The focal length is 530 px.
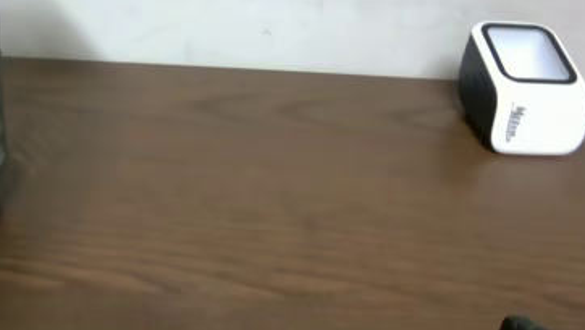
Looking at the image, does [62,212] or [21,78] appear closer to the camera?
[62,212]

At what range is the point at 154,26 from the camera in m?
0.587

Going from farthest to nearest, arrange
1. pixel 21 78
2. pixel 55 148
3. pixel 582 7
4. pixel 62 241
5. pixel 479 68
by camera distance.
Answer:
pixel 582 7 → pixel 21 78 → pixel 479 68 → pixel 55 148 → pixel 62 241

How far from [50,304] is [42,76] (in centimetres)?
34.4

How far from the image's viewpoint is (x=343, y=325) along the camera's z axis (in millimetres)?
316

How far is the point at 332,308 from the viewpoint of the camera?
32.7 cm

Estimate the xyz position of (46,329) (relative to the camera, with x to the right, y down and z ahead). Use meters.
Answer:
(-0.141, 0.094, 0.287)

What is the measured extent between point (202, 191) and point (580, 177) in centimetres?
33.0

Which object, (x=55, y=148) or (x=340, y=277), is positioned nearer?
(x=340, y=277)

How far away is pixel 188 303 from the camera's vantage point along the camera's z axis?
315 millimetres

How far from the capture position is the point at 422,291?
1.137 ft

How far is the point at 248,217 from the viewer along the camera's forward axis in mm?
391

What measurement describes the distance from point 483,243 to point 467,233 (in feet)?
0.043

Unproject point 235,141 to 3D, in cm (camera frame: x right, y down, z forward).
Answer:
(-5.4, -2.2, 47.9)

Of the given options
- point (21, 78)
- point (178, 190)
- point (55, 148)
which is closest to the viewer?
point (178, 190)

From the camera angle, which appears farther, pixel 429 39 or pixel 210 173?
pixel 429 39

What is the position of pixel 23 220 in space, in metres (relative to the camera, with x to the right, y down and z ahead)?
(-0.194, 0.040, 0.360)

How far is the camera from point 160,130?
0.484 metres

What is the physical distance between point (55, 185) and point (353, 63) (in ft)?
1.216

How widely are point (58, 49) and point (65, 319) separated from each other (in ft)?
1.323

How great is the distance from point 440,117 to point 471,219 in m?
0.168

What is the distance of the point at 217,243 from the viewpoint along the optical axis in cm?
36.3

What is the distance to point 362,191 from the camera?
43.4cm
